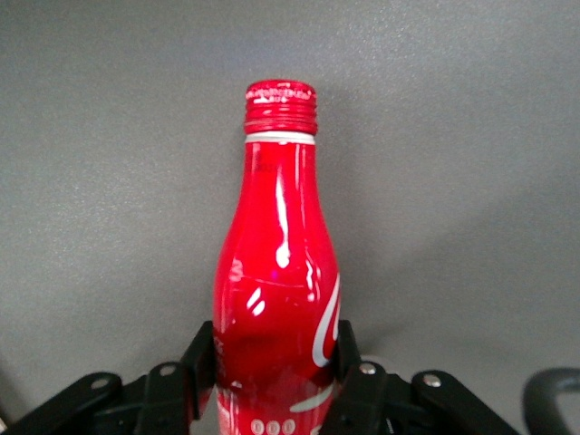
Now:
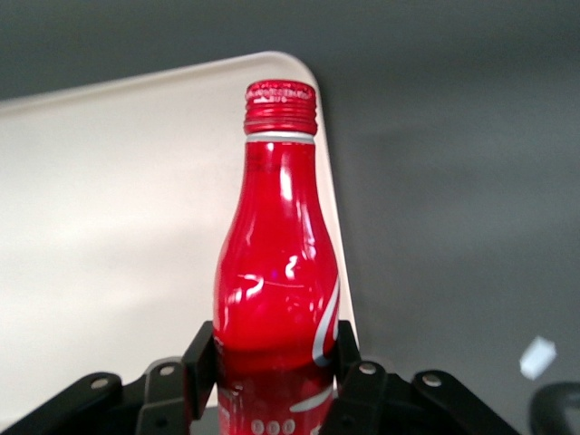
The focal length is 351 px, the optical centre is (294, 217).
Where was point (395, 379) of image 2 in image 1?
on the gripper
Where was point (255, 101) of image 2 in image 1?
moved
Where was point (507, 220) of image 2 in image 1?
[154, 184]
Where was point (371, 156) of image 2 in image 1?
out of view
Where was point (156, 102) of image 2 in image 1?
out of view
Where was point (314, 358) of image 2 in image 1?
moved
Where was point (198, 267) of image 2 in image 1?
out of view
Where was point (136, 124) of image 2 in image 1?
out of view
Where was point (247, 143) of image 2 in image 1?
moved
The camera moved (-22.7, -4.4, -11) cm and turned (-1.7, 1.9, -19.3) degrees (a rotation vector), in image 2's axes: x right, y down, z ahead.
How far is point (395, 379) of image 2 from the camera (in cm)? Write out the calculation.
In image 1: it moves with the camera, so can't triangulate
Depth by eye: about 11.0 cm
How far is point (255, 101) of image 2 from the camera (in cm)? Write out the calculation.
In image 1: it moved, so can't triangulate
Depth by eye: about 12.1 cm
